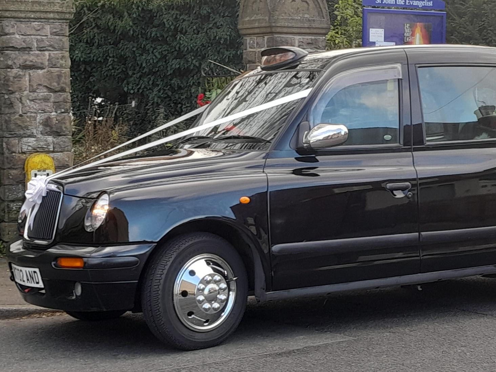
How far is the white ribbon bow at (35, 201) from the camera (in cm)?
579.3
